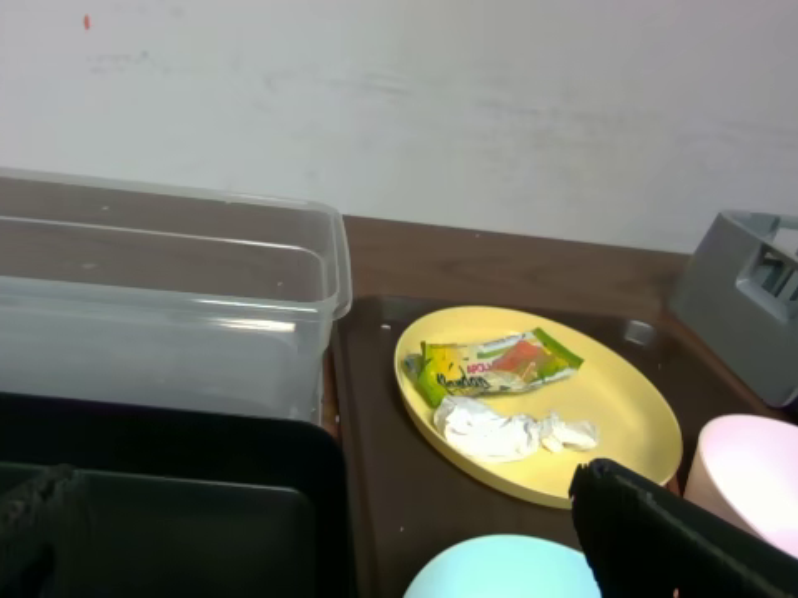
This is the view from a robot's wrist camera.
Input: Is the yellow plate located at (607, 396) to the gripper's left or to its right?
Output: right
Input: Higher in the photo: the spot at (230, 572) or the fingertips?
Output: the fingertips
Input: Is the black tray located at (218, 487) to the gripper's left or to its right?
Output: left
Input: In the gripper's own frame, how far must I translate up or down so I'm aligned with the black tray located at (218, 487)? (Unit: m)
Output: down: 0.139m
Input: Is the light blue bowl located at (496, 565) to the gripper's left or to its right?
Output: right
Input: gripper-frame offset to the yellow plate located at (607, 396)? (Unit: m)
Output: right: 0.196m / down: 0.155m / forward: 0.239m
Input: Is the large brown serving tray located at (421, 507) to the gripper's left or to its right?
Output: right
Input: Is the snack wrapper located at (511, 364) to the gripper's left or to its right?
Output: right
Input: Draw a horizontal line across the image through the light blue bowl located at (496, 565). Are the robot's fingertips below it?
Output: no
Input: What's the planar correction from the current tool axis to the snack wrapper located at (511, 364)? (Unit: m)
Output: right: 0.131m / down: 0.140m
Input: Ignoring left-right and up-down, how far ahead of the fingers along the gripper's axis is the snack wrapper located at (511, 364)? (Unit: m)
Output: roughly 0.257m
